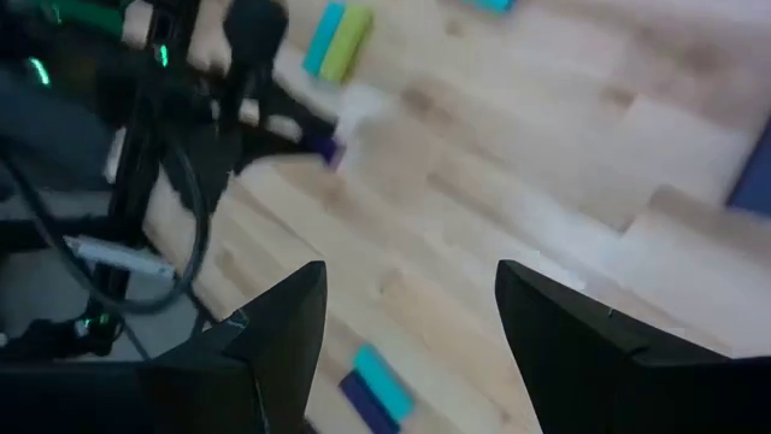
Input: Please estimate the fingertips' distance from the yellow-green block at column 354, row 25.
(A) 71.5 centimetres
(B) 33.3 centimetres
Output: B
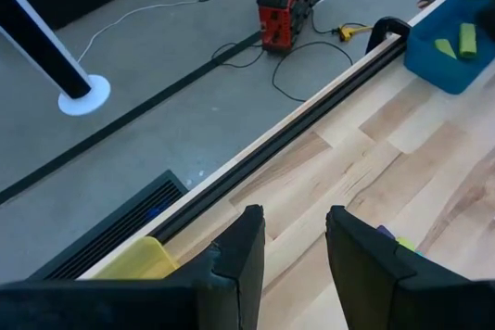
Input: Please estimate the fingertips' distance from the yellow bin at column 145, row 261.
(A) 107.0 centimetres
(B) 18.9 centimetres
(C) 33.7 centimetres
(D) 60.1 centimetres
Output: C
